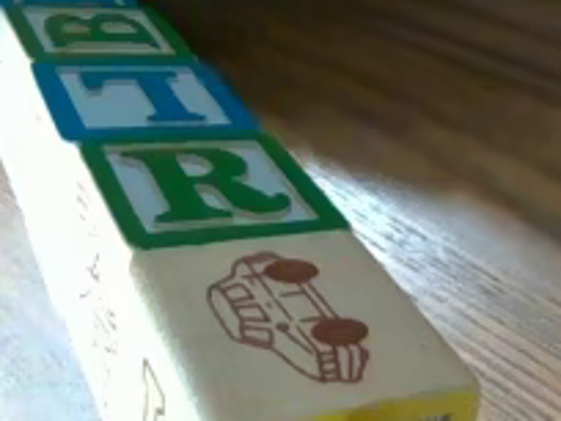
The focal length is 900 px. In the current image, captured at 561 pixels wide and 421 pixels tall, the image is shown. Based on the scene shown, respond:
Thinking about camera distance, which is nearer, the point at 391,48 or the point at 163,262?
the point at 163,262

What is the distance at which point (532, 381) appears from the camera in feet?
0.467

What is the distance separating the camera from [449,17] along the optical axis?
0.457 feet

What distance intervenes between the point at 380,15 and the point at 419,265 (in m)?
0.044

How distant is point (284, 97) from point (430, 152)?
0.037 meters

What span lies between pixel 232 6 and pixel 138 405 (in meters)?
0.099

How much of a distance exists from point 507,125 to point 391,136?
2.5cm

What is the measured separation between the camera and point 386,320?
100 millimetres

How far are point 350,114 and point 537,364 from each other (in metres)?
0.055

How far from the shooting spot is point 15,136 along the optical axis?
6.38 inches

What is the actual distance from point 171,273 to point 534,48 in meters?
0.064

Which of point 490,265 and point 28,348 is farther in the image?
point 28,348

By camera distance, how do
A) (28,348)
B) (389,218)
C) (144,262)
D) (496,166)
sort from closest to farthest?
1. (144,262)
2. (496,166)
3. (389,218)
4. (28,348)

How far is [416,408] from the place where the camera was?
9.1 cm

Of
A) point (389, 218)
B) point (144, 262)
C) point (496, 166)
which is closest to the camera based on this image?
point (144, 262)

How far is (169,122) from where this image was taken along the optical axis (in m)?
0.138

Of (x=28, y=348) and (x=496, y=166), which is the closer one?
(x=496, y=166)

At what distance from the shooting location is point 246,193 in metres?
0.121

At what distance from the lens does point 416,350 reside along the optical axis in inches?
3.77

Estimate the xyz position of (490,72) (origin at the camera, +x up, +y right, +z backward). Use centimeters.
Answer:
(2.1, 3.3, -13.6)

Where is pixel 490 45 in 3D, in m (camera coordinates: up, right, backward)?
(0.025, 0.033, -0.135)

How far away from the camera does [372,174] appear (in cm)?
16.0

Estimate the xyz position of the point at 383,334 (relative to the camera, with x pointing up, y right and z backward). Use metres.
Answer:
(-0.014, 0.012, -0.098)
